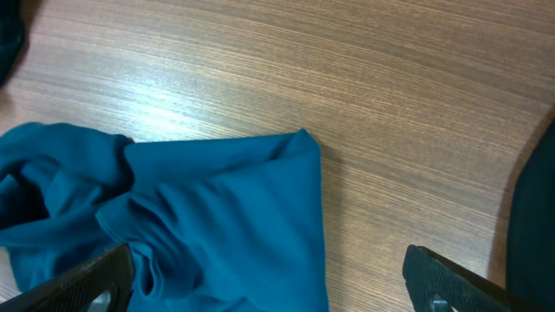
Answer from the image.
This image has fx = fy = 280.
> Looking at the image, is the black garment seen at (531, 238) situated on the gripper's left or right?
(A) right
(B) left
A
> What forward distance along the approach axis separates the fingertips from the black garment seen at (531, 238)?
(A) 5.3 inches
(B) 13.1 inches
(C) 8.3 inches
A
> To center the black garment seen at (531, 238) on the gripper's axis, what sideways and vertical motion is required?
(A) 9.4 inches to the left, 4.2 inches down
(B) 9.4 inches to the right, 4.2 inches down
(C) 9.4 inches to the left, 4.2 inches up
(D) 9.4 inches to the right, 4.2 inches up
B
